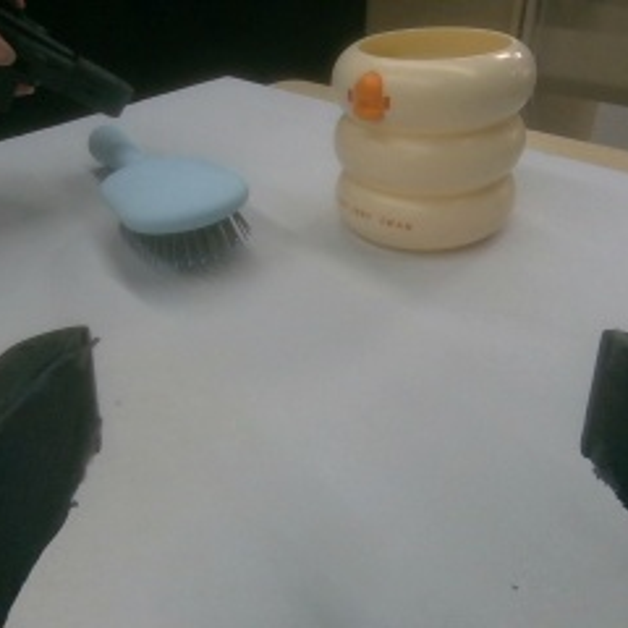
The direct distance between the cream cup located at [417, 163] and the brush located at [174, 197] works out to 5 in.
The photo places the brush at a depth of 12 in.
